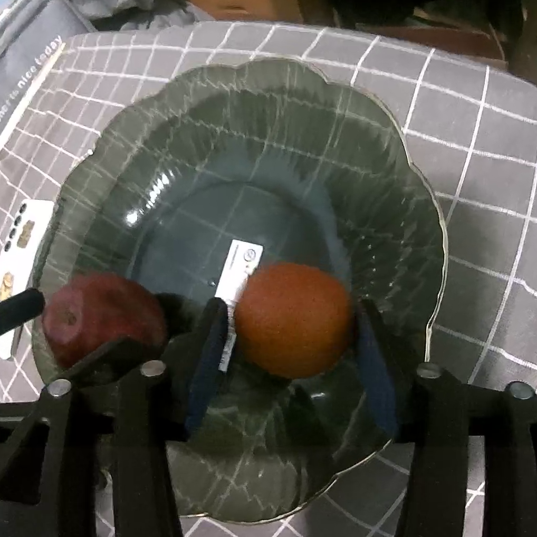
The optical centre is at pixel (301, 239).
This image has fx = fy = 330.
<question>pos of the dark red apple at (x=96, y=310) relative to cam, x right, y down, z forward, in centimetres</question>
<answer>(-9.6, 4.2, 13.8)</answer>
